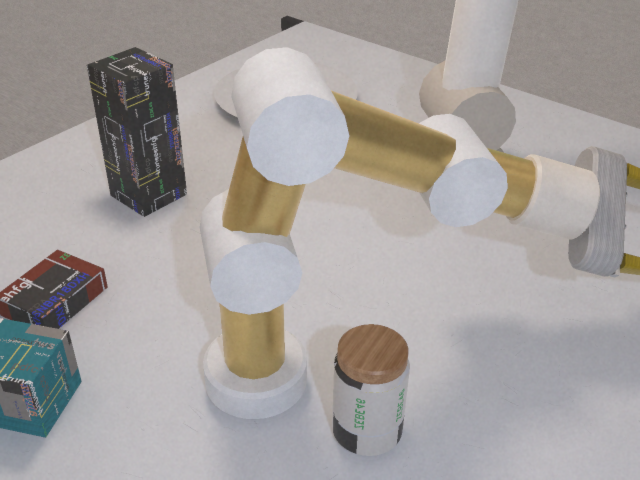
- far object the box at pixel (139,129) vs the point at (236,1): the point at (236,1)
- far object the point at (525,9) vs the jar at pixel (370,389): the point at (525,9)
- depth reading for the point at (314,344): 796 millimeters
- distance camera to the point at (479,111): 945 millimeters
